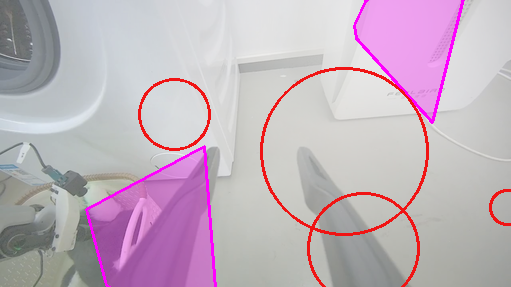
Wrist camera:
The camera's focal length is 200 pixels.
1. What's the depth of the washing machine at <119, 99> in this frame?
It's about 298 millimetres away.
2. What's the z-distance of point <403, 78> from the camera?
Its depth is about 449 millimetres.
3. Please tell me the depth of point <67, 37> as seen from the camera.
Somewhere near 245 millimetres.
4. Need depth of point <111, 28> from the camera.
About 219 millimetres from the camera.
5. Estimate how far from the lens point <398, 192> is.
Its depth is about 437 millimetres.
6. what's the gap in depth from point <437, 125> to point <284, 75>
Close to 254 millimetres.
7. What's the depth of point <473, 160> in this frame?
Estimated at 455 millimetres.
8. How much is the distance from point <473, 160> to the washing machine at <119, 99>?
I'd say 766 millimetres.
